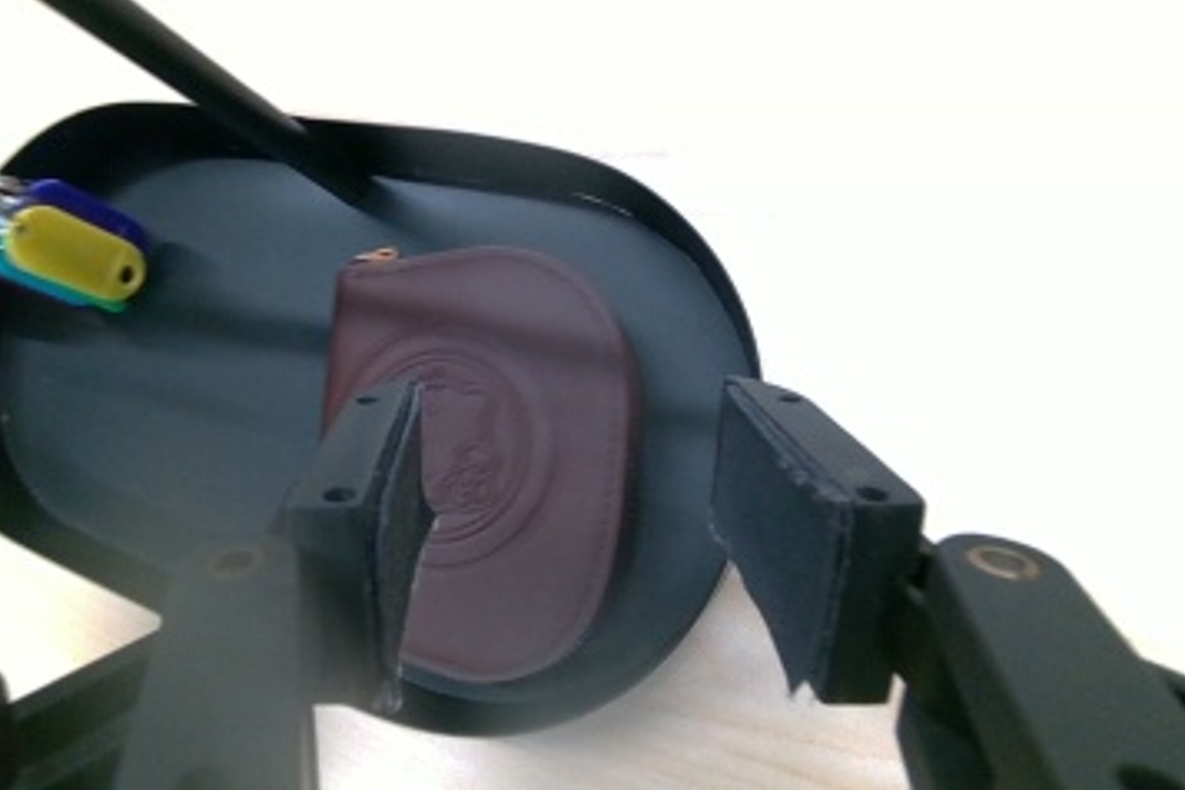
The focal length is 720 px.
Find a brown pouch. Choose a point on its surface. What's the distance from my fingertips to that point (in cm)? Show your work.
Where the fingertips would meet: pixel (563, 433), depth ~ 11.2 cm
Brown pouch: pixel (486, 323), depth ~ 18.2 cm
Forward = object depth - fingertip depth = 18.2 - 11.2 = 7.0 cm
Right of the fingertips ~ -1.4 cm
Down from the fingertips ~ -2.3 cm
Total distance = sqrt(forward**2 + right**2 + down**2) = sqrt(7.0**2 + (-1.4)**2 + (-2.3)**2) = 7.5 cm
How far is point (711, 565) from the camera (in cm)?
18.3
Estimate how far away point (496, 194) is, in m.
0.225
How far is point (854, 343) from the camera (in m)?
0.182
